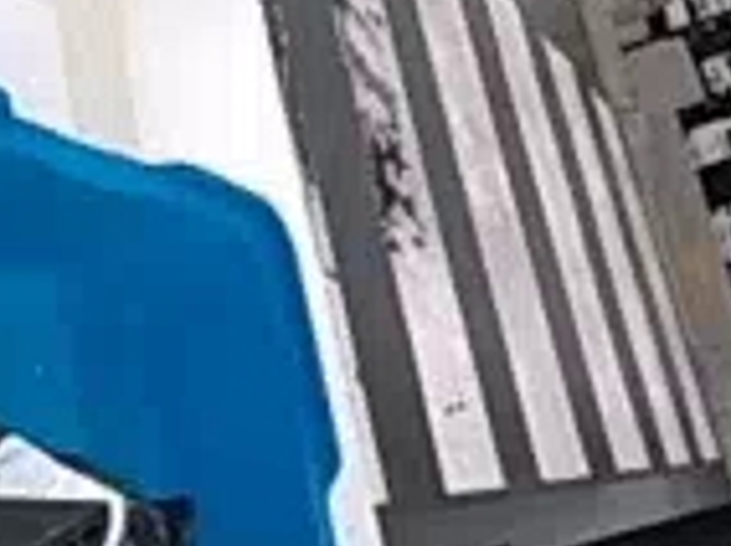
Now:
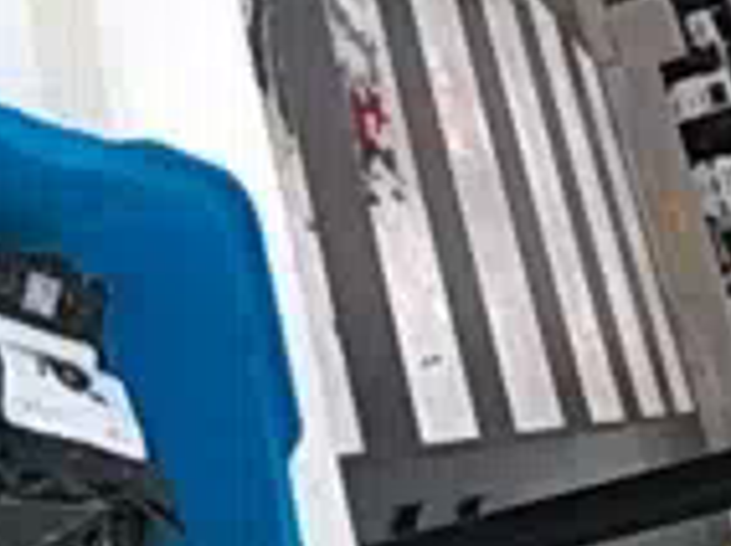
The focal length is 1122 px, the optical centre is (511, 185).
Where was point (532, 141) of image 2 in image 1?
[552, 188]
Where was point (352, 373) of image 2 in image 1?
[376, 420]
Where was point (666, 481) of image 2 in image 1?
[696, 528]
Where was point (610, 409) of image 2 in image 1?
[634, 457]
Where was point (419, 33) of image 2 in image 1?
[438, 85]
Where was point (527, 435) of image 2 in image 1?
[552, 484]
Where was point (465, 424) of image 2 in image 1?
[490, 473]
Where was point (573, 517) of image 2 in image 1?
out of view
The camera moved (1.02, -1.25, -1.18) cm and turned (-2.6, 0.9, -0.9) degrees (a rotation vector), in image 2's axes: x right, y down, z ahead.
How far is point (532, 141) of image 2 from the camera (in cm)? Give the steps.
Match in image 1: (552, 188)
Lens distortion: small
Without the rotation = (552, 188) rotated by (2.6, -0.9, 0.9) degrees = (535, 138)
Disparity in x = 535 − 532 = 3 px, too small to triangulate
Estimated depth ≈ 479.9 cm
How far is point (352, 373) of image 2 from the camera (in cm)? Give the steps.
Match in image 1: (376, 420)
Lens distortion: small
Without the rotation = (376, 420) rotated by (2.6, -0.9, 0.9) degrees = (356, 365)
Disparity in y = 365 − 373 = -8 px, too small to triangulate
Estimated depth ≈ 248.5 cm
